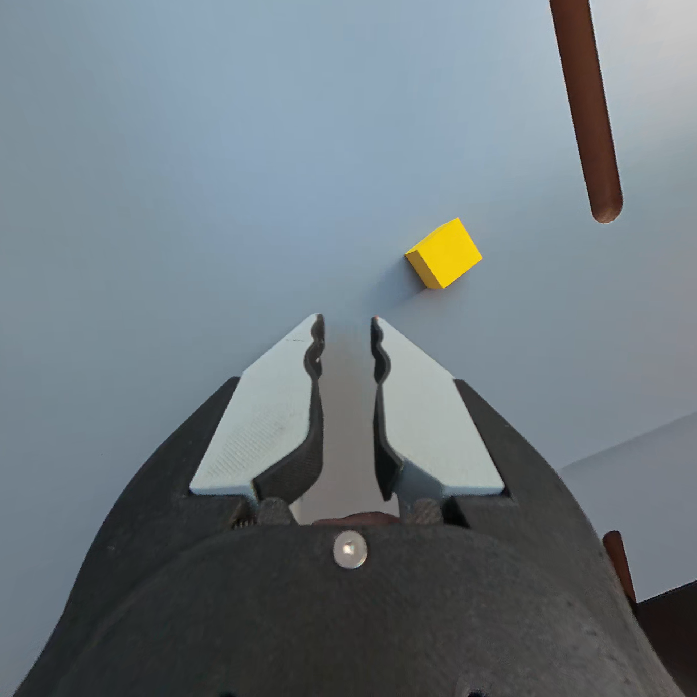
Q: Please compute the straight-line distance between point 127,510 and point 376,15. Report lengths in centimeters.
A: ~22.5 centimeters
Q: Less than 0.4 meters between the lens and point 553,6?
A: yes
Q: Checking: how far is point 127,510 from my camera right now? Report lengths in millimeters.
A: ~59 millimeters
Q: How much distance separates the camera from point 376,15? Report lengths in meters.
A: ~0.146 meters
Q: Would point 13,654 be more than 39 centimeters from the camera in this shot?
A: no
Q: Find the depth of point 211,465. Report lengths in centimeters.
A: ~6.8 centimeters
